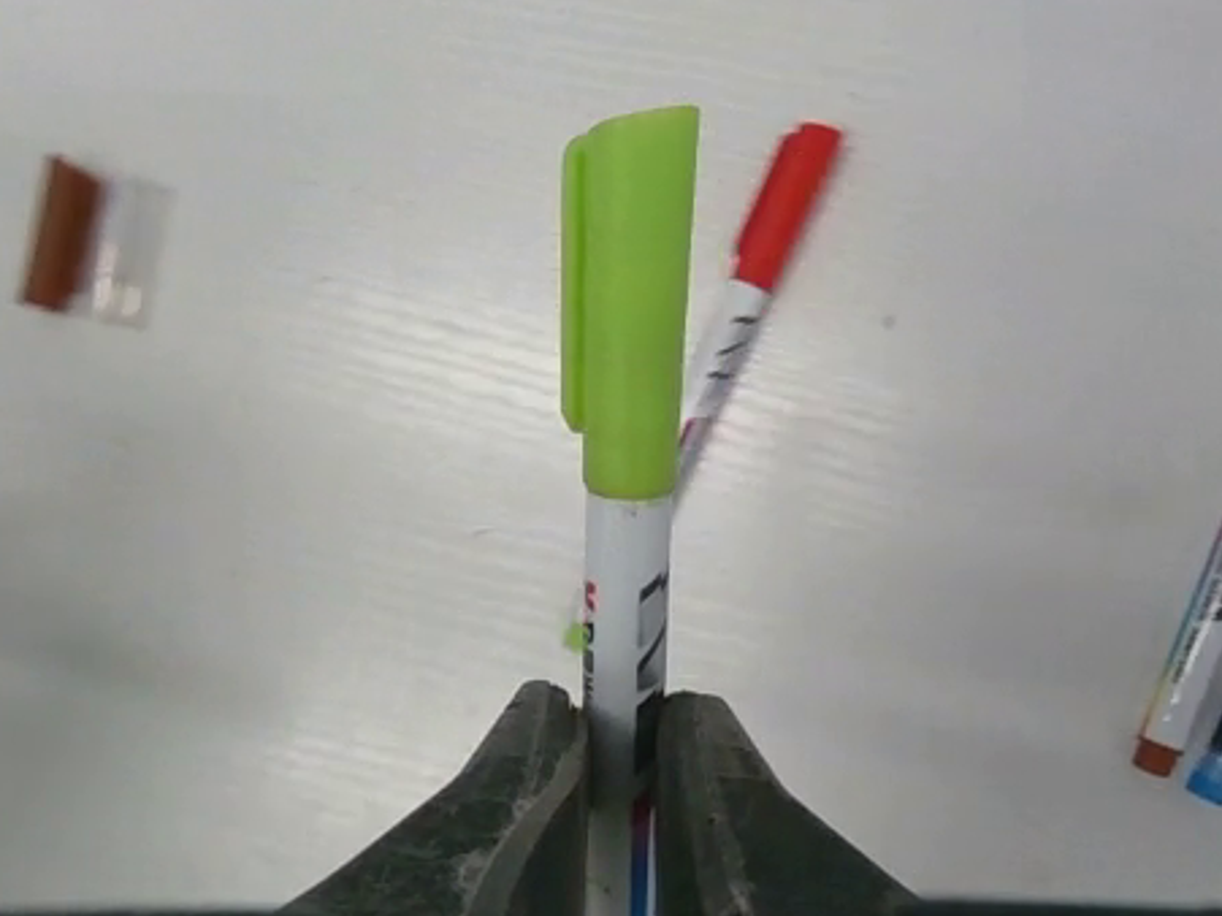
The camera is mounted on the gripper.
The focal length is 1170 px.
* **the lime pen cap at pixel <632, 150>_width:** 0.5 in
* **distance the lime pen cap at pixel <632, 150> to the brown cap at pixel <74, 188>:** 10.0 in
* **the brown cap at pixel <74, 188> camera distance:** 12.4 in
* **lens-to-red cap at pixel <808, 147> distance:** 11.0 in
* **distance from camera to the lime pen cap at pixel <632, 150>:** 4.7 in
